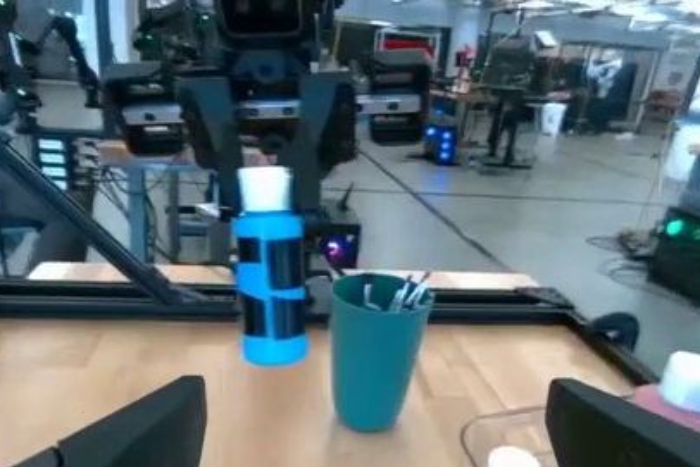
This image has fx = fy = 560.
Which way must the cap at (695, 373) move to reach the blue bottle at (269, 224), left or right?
Left.
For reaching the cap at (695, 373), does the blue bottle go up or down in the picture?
Down.
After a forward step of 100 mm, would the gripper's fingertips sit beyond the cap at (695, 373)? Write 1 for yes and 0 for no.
0
